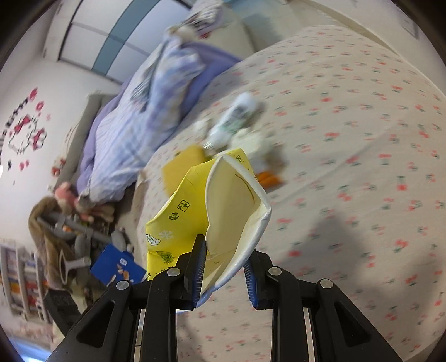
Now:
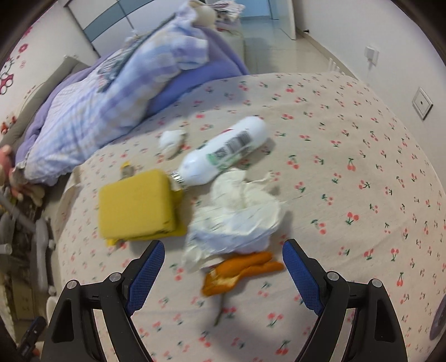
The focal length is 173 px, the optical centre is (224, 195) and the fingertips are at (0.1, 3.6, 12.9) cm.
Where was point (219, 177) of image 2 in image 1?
[232, 137]
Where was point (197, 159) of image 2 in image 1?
[215, 130]
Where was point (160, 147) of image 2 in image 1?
[195, 133]
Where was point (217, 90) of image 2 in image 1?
[221, 82]
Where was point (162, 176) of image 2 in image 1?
[197, 146]
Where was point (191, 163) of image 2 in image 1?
[213, 134]
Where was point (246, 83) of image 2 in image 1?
[237, 69]
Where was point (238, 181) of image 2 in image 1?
[242, 135]
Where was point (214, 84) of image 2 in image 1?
[218, 79]
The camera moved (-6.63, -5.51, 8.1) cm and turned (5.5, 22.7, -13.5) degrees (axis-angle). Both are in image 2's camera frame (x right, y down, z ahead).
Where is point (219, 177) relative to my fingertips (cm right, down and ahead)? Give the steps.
In image 1: (232, 137)
Lens distortion: small
Without the rotation = (232, 137) rotated by (-5.5, -22.7, 13.5) degrees = (174, 148)
Parallax in x = 174 − 219 = -45 px
Pixels from centre = 174 − 224 = -50 px
Depth = (focal length × move right − pixels from centre × move ahead) / parallax = (173 × (-6.63) − (-50) × 8.1) / (-45) = (-1146.99 − (-405)) / (-45) = -741.99 / (-45) = 16.5 cm
Right of the camera = (x − centre x) × depth / focal length = (219 − 224) × 16.5 / 173 = -0.5 cm
Down from the camera = (y − centre y) × depth / focal length = (177 − 195) × 16.5 / 173 = -1.7 cm
Offset = (right, down, depth) − fingertips = (-0.5, -1.7, 16.5) − (0.1, 3.6, 12.9) = (-0.6, -5.3, 3.6) cm
If I closed now, would that point be between the fingertips? no
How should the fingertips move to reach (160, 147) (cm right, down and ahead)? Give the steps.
In image 1: (195, 133)
Lens distortion: too large to triangulate
Depth by eye ≈ 21.6 cm
Right of the camera ≈ -8.6 cm
Down from the camera ≈ -6.6 cm
Offset = (right, down, depth) − fingertips = (-8.6, -6.6, 21.6) − (0.1, 3.6, 12.9) = (-8.7, -10.2, 8.7) cm
If I closed now, would that point be between the fingertips? no
